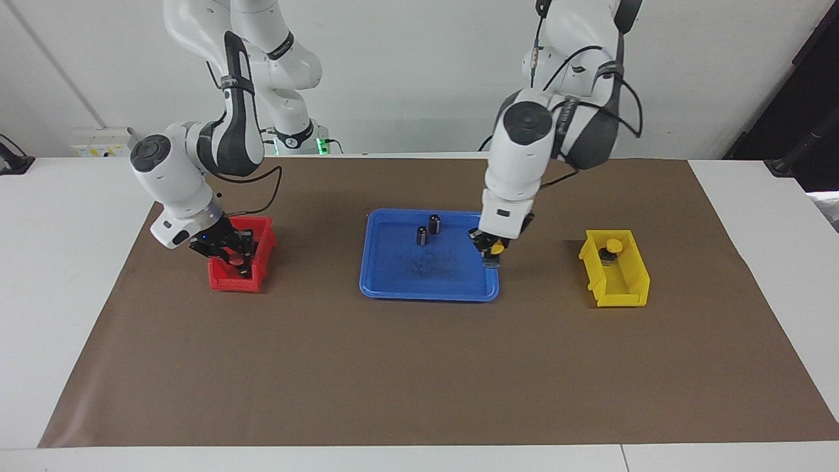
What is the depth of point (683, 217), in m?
1.14
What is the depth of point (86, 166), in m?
1.19
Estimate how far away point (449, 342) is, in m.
0.91
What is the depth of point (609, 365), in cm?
87.9
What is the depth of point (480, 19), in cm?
152.8
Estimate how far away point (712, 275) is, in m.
1.02
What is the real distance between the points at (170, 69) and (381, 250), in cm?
129.5
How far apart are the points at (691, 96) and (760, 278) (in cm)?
117.4
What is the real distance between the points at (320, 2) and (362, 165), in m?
0.70
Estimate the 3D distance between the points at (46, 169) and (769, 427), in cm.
194.2
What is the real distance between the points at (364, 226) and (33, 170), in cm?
101.6
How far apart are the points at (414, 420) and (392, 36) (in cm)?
137.2
